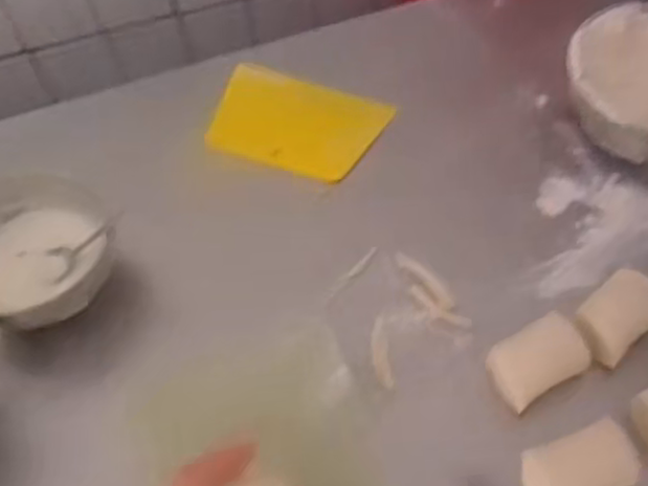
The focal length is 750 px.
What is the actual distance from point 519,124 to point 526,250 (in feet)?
0.471

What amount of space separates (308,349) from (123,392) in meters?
0.156

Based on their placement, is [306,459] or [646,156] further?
[646,156]

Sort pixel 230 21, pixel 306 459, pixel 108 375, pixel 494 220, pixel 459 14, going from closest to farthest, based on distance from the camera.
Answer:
1. pixel 306 459
2. pixel 108 375
3. pixel 494 220
4. pixel 459 14
5. pixel 230 21

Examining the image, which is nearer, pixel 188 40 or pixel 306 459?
pixel 306 459

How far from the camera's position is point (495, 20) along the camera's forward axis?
79.2 centimetres

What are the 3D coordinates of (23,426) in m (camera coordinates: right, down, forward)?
(-0.223, 0.140, 0.608)

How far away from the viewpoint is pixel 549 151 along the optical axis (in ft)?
2.300

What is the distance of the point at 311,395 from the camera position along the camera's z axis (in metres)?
0.522

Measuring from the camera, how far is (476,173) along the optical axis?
0.704 m

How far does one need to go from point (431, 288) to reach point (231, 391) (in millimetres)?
180

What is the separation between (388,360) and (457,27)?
1.335ft

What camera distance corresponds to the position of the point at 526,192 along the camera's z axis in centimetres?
67.9

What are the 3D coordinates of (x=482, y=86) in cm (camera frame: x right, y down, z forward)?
(16.1, -15.8, 75.0)

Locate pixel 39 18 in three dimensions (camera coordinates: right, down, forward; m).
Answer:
(-0.368, -0.296, 1.090)

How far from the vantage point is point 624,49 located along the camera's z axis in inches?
27.12

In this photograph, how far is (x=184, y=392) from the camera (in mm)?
521

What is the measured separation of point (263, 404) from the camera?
517 millimetres

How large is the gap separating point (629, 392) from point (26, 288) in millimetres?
458

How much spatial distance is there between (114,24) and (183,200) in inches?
19.29

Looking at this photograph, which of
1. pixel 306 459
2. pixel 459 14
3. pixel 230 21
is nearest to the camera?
pixel 306 459

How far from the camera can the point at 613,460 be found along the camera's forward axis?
0.487 meters
